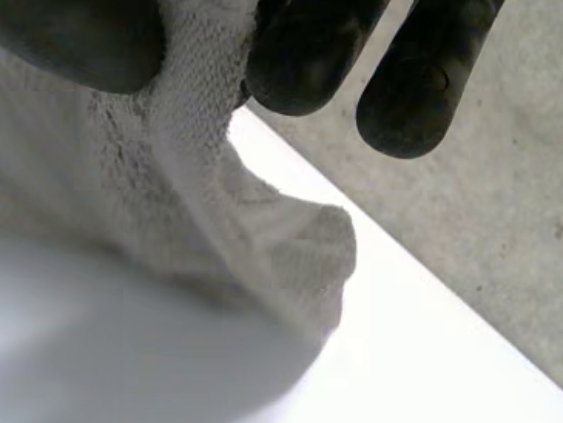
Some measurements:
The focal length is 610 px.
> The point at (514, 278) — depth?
572 mm
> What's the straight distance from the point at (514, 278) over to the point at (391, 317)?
178 mm
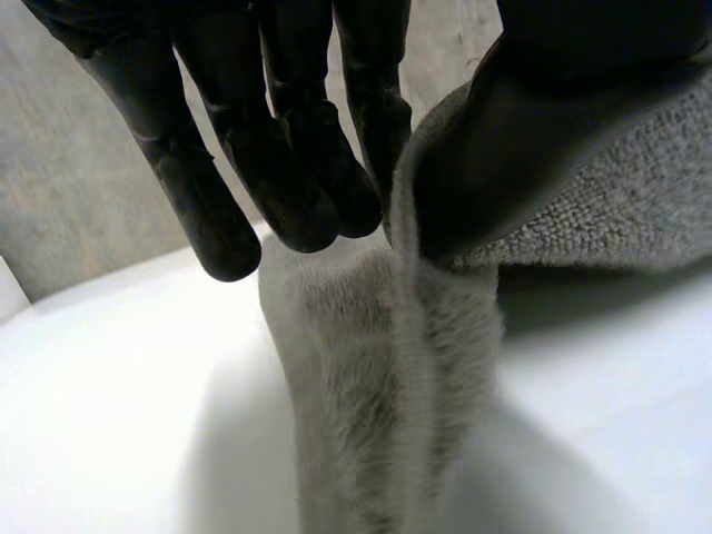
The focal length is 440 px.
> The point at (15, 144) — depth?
531 mm
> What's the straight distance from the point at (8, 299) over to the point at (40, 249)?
75 mm
